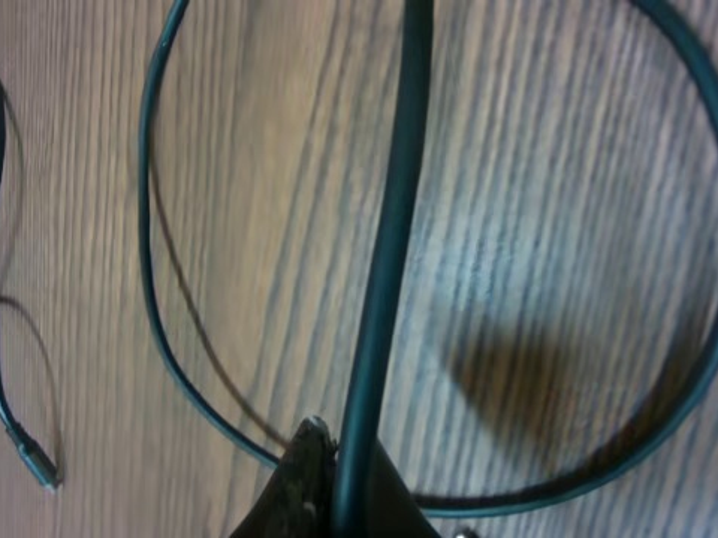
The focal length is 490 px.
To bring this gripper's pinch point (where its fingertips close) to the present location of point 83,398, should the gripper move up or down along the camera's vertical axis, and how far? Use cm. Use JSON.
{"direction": "down", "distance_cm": 2.9}

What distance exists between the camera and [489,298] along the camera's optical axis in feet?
0.42

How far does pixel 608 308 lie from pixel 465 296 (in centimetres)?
3.4

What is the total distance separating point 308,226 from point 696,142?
0.10 metres

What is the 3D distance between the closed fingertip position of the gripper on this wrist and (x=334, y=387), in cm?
6.0

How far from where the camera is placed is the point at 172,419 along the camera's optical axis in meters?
0.20

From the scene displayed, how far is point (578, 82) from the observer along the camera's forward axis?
112 mm

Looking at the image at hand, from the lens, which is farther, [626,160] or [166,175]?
[166,175]

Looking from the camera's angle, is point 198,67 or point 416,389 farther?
point 198,67

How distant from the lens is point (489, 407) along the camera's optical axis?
0.423 ft

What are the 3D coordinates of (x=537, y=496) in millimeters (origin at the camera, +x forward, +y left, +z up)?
(124, -45, -58)

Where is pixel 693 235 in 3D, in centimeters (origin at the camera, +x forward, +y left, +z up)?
(10.3, -7.0, 0.7)

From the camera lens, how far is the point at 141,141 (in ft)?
0.63

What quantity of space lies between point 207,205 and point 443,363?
10.3 centimetres

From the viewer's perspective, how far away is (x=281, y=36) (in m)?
0.15

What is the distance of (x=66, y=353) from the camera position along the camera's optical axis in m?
0.24

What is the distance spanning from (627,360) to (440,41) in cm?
9.2

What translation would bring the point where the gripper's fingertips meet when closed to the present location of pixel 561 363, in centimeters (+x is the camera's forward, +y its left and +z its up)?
(2.4, -5.2, 1.1)

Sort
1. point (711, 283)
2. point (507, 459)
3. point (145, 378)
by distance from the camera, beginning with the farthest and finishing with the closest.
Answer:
point (145, 378) > point (507, 459) > point (711, 283)

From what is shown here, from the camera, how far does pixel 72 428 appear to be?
241 mm

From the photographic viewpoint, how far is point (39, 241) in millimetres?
244

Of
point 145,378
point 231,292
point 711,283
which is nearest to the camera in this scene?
point 711,283

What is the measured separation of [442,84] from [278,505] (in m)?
0.11

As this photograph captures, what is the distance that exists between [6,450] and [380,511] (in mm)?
318

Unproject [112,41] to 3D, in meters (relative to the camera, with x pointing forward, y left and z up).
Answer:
(0.200, 0.104, 0.096)

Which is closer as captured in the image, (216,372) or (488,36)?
(488,36)

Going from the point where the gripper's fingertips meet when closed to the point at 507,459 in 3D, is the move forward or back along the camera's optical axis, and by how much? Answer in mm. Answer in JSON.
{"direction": "forward", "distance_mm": 33}
